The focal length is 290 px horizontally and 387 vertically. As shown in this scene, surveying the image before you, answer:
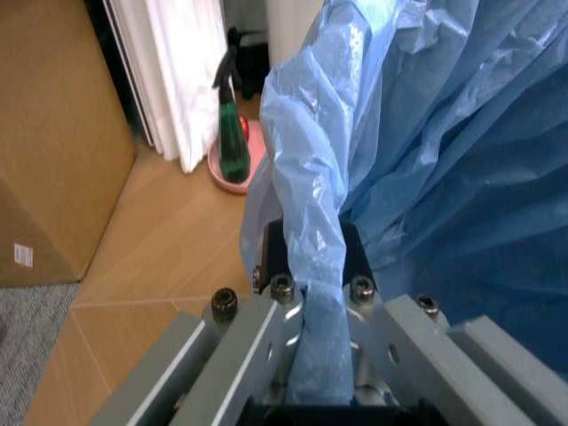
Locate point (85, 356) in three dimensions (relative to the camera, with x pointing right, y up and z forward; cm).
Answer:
(-34.5, -18.5, 50.0)

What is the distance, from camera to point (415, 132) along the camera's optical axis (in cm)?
16.2

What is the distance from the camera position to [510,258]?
19.0cm

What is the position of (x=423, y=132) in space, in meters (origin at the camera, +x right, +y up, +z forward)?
(0.080, 0.035, 0.164)

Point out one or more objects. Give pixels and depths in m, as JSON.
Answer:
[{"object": "blue bag", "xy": [416, 133], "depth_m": 0.163}]

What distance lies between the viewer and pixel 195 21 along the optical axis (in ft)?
2.030

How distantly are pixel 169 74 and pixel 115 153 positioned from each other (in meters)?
0.209

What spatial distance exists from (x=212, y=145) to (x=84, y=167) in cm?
28.5

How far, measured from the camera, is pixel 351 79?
105 mm

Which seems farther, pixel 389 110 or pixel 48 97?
pixel 48 97

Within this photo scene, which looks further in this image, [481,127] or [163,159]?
[163,159]

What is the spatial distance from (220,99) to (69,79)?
284mm

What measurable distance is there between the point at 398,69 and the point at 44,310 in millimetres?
685

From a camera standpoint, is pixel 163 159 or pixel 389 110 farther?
pixel 163 159

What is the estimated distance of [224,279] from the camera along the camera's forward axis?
1.882ft

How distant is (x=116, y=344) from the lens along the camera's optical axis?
50.9 cm

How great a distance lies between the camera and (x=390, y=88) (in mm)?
152

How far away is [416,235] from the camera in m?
0.214
